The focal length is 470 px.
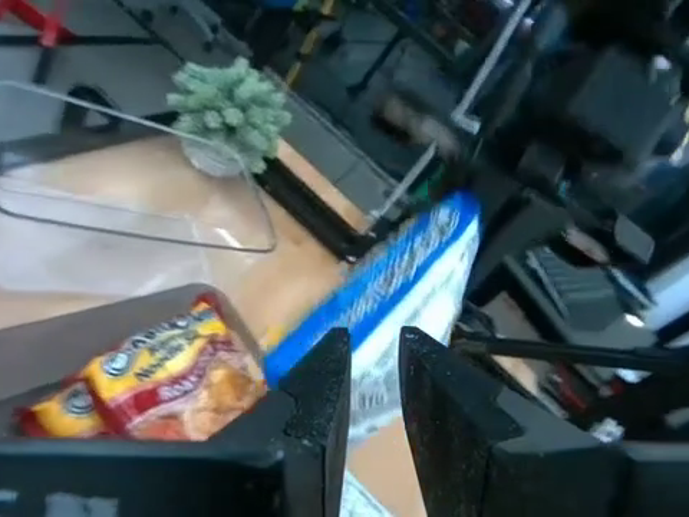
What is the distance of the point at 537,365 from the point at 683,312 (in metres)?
2.38

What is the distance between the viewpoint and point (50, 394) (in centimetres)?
33.2

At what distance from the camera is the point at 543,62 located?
26.9 cm

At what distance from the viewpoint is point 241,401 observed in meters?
0.35

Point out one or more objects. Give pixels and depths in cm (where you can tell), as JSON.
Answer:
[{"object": "blue packet", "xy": [396, 280]}, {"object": "clear bin", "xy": [111, 181]}, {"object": "red-and-yellow noodle packet", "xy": [145, 376], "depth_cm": 30.9}]

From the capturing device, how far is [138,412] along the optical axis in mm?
293

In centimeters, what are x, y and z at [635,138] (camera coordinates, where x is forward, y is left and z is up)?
(22.3, -13.7, 5.7)

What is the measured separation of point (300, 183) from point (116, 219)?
0.32m

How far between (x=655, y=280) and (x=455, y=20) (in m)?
2.23

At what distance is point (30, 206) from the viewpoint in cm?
43.1

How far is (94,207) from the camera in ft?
1.57

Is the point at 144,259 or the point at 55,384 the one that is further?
the point at 144,259

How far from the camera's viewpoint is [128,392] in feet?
0.97

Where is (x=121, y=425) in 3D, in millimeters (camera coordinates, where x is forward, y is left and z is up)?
(285, 141, -105)

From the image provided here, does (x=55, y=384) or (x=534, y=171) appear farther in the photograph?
(x=55, y=384)

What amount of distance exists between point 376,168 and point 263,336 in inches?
116.81

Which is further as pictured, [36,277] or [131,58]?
[131,58]

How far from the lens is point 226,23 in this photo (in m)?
3.14
